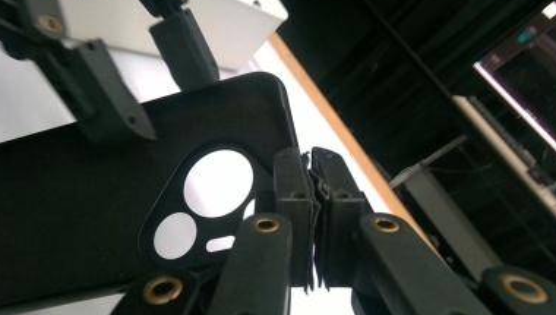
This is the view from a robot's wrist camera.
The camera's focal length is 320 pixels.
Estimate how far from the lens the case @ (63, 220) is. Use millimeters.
110 millimeters
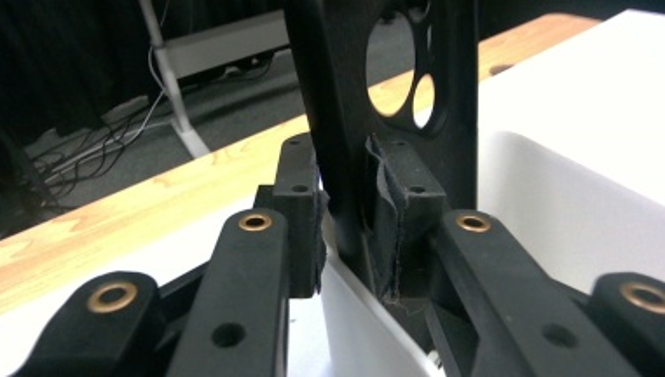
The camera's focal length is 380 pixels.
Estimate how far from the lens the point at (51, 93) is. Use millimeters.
1566 millimeters
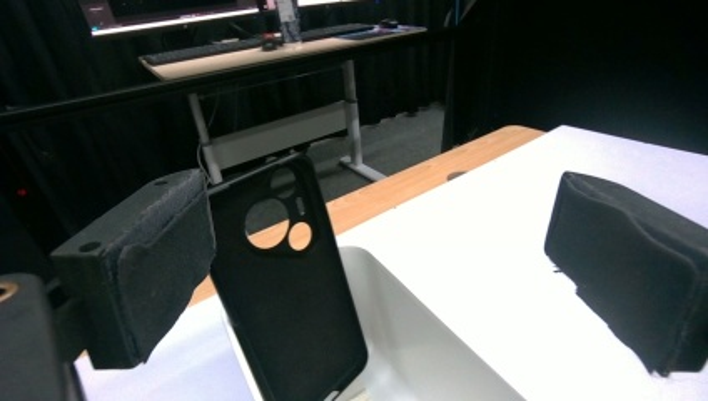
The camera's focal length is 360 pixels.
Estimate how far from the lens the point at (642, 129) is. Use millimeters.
1095 millimeters
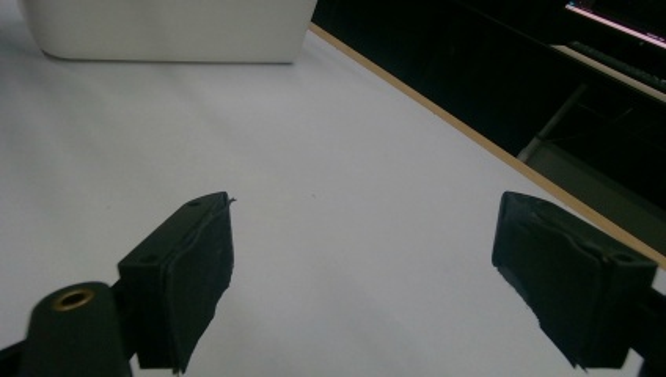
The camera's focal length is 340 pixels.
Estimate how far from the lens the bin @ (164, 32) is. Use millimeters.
314 millimeters
